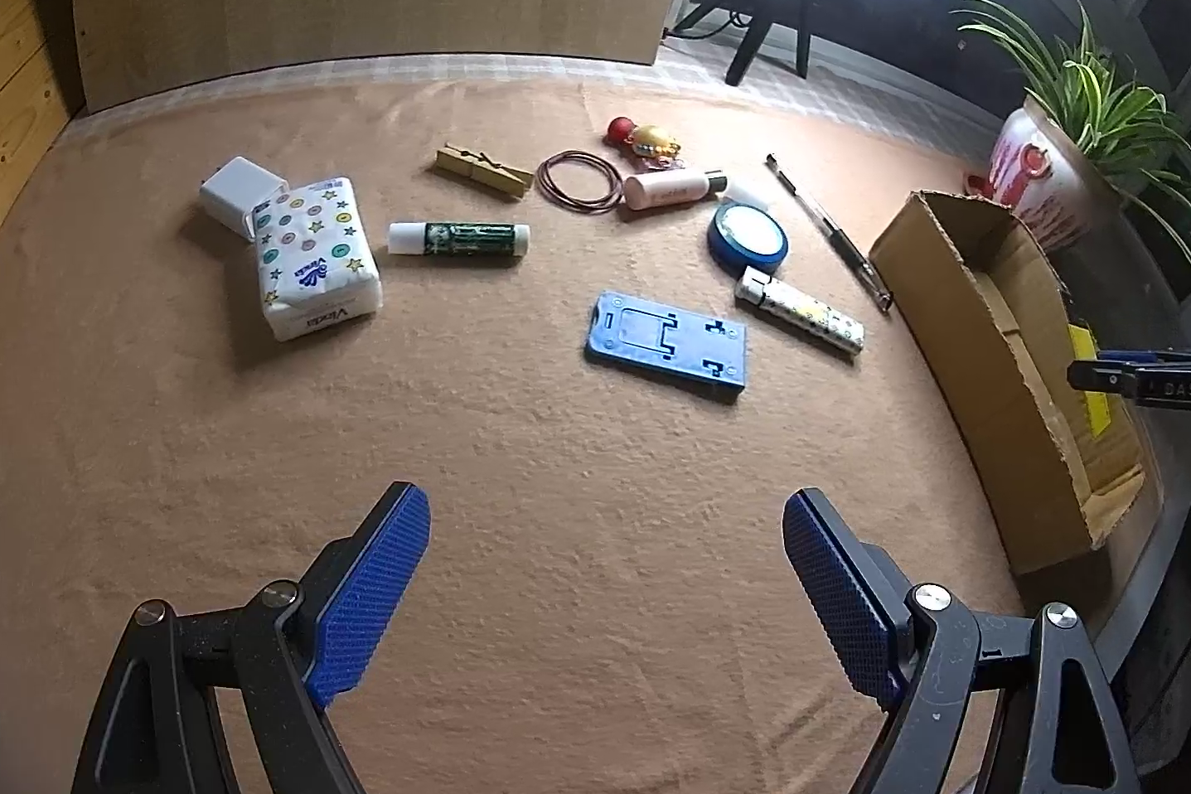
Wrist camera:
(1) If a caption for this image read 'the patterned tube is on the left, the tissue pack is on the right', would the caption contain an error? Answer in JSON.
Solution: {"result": "yes"}
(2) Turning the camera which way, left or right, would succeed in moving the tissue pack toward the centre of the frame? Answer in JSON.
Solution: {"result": "left"}
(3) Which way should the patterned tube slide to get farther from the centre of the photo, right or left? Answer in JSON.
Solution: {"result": "right"}
